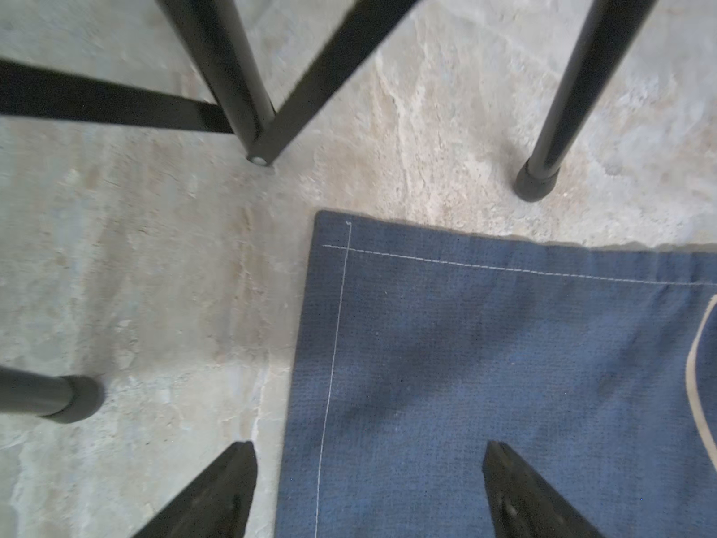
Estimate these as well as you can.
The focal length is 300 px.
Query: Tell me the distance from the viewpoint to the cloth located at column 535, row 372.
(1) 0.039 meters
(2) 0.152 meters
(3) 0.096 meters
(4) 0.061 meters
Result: (2)
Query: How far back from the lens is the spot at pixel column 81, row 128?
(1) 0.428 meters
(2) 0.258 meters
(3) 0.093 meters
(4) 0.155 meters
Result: (4)
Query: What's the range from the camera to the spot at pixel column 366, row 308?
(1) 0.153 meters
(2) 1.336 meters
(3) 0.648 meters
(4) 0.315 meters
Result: (1)
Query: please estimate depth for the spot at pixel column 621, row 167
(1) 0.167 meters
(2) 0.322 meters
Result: (1)
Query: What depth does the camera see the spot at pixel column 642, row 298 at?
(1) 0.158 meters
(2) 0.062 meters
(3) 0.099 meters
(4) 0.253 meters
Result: (1)
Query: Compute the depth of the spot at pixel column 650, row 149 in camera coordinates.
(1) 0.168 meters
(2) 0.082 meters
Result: (1)
